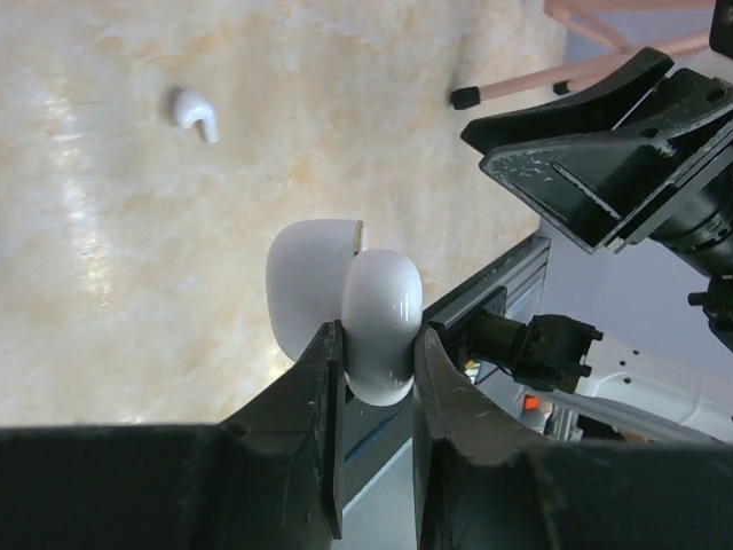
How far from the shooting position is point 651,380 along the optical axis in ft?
1.69

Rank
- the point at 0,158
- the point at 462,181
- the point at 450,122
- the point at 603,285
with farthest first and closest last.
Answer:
the point at 603,285
the point at 462,181
the point at 450,122
the point at 0,158

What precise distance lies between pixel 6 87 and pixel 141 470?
8.63 inches

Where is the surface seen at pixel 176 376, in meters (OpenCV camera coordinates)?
(-0.111, 0.059, 0.291)

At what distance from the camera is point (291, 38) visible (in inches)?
11.79

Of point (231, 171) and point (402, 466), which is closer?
point (231, 171)

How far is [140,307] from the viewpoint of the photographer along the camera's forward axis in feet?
0.86

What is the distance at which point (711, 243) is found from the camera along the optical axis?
295 millimetres

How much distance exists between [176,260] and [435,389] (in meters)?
0.21

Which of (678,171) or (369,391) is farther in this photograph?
(678,171)

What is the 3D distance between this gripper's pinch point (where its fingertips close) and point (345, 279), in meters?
0.02

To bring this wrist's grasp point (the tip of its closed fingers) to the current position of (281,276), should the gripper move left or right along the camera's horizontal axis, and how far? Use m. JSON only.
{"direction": "left", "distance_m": 0.030}

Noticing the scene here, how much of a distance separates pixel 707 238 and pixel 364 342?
26.2 centimetres

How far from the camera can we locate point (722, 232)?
29.0 centimetres

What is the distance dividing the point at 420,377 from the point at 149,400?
0.737 feet

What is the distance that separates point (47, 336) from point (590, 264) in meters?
0.82

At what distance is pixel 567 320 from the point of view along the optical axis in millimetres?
574

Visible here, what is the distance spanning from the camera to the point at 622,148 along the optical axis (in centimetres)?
24.5

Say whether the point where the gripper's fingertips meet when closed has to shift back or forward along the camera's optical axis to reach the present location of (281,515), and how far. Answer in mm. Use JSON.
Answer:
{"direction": "back", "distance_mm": 93}

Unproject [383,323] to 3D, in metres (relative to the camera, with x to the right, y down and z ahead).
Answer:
(0.004, 0.013, 0.131)

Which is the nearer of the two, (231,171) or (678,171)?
(678,171)

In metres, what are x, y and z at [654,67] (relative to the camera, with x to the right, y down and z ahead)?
(0.157, -0.113, 0.264)

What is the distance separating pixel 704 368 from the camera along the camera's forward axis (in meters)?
0.79

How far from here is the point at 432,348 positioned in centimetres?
12.1

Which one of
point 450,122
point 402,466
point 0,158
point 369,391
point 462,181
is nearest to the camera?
point 369,391

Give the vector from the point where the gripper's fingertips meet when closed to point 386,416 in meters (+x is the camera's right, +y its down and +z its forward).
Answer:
(0.017, 0.128, 0.367)

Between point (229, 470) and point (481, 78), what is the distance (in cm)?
54.1
